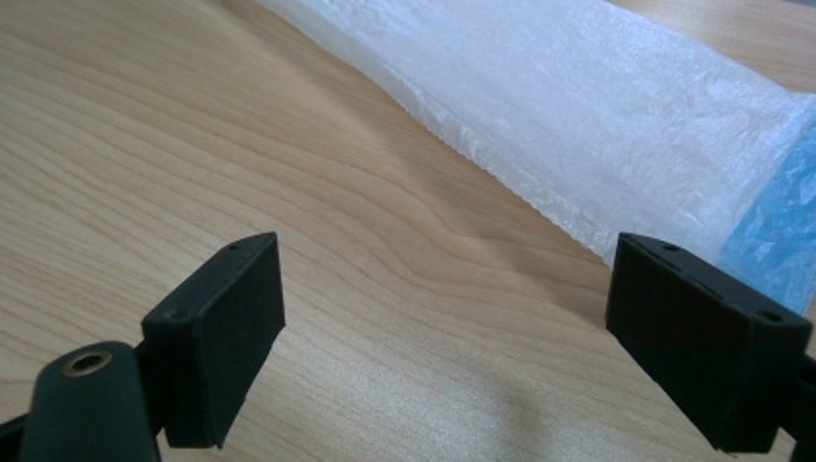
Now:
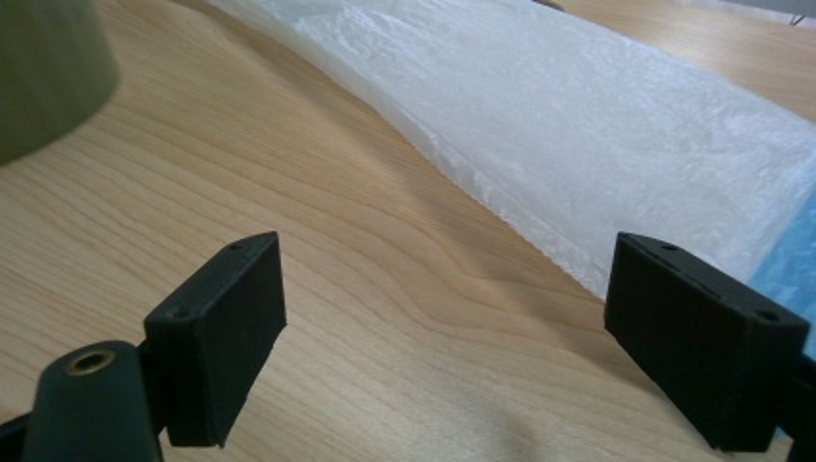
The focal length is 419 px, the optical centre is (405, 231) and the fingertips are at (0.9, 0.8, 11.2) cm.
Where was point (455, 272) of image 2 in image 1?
[441, 230]
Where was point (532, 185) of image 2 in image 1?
[520, 141]
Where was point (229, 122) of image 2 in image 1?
[204, 82]
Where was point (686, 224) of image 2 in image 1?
[669, 183]
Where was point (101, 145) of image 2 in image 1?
[63, 103]
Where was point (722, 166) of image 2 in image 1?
[703, 129]
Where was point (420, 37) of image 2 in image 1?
out of view
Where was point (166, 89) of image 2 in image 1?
[134, 48]
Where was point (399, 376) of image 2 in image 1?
[385, 331]
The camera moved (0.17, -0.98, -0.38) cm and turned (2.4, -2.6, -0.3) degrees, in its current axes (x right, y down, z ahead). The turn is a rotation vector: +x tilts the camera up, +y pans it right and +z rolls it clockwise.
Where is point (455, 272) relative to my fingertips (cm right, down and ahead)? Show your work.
Match in image 1: (441, 230)
Lens distortion: small
With the camera's turn undone = (441, 230) rotated by (-2.4, 2.6, 0.3) degrees = (460, 248)
Disparity in y = 248 - 272 = -24 px
Pixels from centre = 248 - 231 = 17 px
Depth = (focal length · move down - pixels from centre · move ahead) / disparity = (419 · (-0.98) - 17 · (-0.38)) / (-24) = (-410.62 - (-6.46)) / (-24) = -404.16 / (-24) = 16.8 cm
Right of the camera = (x - centre x) · depth / focal length = (455 - 405) · 16.8 / 419 = 2.0 cm
Down from the camera = (y - centre y) · depth / focal length = (272 - 231) · 16.8 / 419 = 1.6 cm
From the fingertips = (right, down, depth) - fingertips = (2.0, 1.6, 16.8) - (0.9, 0.8, 11.2) = (1.1, 0.8, 5.6) cm
Between the fingers? no
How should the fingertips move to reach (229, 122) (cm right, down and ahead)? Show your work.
Match in image 1: (204, 82)
Lens distortion: small
With the camera's turn undone = (204, 82) rotated by (-2.4, 2.6, 0.3) degrees = (230, 103)
Disparity in y = 103 - 122 = -19 px
Pixels from centre = 103 - 231 = -128 px
Depth = (focal length · move down - pixels from centre · move ahead) / disparity = (419 · (-0.98) - (-128) · (-0.38)) / (-19) = (-410.62 - 48.64) / (-19) = -459.26 / (-19) = 24.2 cm
Right of the camera = (x - centre x) · depth / focal length = (229 - 405) · 24.2 / 419 = -10.2 cm
Down from the camera = (y - centre y) · depth / focal length = (122 - 231) · 24.2 / 419 = -6.3 cm
From the fingertips = (right, down, depth) - fingertips = (-10.2, -6.3, 24.2) - (0.9, 0.8, 11.2) = (-11.1, -7.1, 13.0) cm
Between the fingers? no
